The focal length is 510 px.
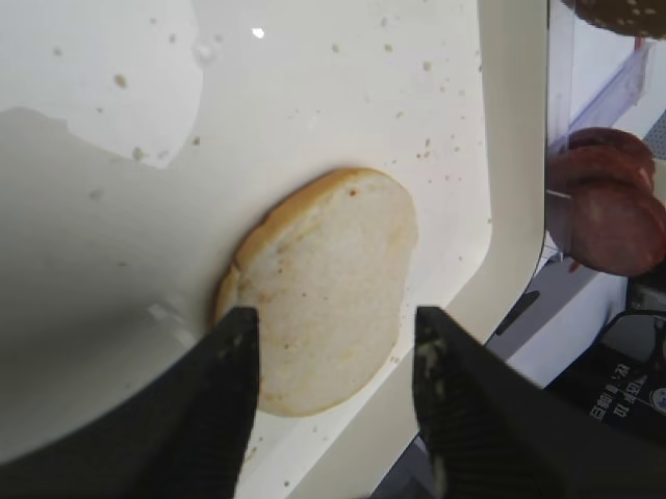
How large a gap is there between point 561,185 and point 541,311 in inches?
8.67

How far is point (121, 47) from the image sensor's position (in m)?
0.108

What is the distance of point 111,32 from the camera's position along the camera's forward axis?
0.106 m

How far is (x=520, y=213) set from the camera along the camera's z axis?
256mm

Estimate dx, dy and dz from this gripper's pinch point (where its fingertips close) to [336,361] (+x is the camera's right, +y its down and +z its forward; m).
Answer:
(0.000, 0.021, 0.061)

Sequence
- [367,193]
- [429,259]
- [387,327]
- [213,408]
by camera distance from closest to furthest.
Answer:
[213,408] < [367,193] < [387,327] < [429,259]

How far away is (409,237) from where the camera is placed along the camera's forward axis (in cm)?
19.1

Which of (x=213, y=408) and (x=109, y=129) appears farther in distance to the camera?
(x=109, y=129)

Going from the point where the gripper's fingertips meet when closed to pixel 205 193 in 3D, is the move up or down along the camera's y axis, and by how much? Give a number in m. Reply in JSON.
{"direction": "up", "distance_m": 0.036}

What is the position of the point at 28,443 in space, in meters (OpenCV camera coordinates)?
(-0.073, 0.052, 0.122)

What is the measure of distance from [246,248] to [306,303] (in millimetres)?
29

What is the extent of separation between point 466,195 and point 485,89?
0.049m

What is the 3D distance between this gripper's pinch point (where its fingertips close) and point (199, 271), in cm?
4.6

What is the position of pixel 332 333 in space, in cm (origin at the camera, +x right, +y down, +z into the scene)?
(-0.1, 3.7, 17.5)

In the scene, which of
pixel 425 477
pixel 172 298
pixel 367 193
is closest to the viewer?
pixel 172 298

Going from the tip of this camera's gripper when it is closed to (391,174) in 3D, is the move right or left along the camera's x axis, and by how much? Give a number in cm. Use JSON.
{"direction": "right", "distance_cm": 2.1}

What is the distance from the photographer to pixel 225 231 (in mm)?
143

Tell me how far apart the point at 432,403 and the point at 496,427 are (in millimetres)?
36

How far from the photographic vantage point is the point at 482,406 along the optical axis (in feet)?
0.246

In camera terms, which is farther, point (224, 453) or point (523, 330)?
point (523, 330)

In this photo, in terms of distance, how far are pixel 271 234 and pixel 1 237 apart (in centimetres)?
6.4

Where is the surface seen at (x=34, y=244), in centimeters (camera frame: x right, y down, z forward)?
(-6.3, 0.4, 10.9)

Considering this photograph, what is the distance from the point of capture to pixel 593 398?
2935 millimetres

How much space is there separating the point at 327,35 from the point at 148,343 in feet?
0.325

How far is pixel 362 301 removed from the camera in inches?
7.15

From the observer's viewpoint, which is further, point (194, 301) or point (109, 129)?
point (194, 301)

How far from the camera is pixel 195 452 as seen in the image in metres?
0.070
